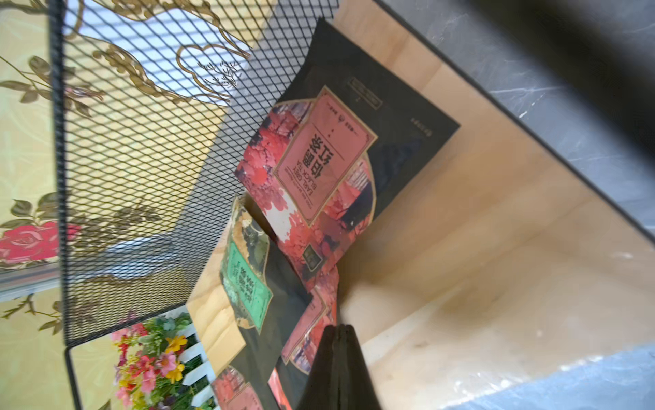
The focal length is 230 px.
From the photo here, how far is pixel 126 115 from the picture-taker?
0.38 m

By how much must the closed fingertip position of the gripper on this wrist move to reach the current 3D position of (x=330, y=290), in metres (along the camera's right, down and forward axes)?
(-0.003, -0.010, 0.024)

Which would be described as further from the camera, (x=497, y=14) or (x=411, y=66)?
(x=497, y=14)

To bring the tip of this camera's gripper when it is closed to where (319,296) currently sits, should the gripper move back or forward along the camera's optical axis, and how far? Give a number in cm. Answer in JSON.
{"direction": "forward", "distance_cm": 2.8}

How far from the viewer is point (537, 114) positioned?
19.3cm

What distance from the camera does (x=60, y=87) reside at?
0.31 metres

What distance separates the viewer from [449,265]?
0.296ft

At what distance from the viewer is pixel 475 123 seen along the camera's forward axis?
8.1 centimetres

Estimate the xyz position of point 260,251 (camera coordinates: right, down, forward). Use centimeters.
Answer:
(-4.7, 2.7, 14.8)

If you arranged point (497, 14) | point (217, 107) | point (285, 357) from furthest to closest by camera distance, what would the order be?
point (217, 107)
point (497, 14)
point (285, 357)

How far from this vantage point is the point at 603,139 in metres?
0.17

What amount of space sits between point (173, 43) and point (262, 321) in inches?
15.66

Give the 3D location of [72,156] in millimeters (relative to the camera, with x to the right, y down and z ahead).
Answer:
(-430, -75, 378)

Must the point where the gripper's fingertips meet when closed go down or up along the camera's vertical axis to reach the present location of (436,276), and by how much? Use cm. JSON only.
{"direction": "up", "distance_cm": 2.4}

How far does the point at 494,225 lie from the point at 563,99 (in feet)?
0.60

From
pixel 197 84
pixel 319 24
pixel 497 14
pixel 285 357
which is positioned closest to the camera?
pixel 319 24

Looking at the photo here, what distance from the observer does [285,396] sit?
0.06 m

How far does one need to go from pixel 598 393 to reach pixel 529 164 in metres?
0.25

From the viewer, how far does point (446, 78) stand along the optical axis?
0.09m

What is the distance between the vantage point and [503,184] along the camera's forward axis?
0.256 ft

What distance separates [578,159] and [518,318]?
180mm

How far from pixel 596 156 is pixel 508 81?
0.282 feet

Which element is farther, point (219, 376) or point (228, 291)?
point (219, 376)

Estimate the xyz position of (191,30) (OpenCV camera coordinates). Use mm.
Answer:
(-213, -242, 341)

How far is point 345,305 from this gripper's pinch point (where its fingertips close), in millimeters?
26

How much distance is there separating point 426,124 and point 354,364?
8.2 cm

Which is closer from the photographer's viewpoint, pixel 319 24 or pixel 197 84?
pixel 319 24
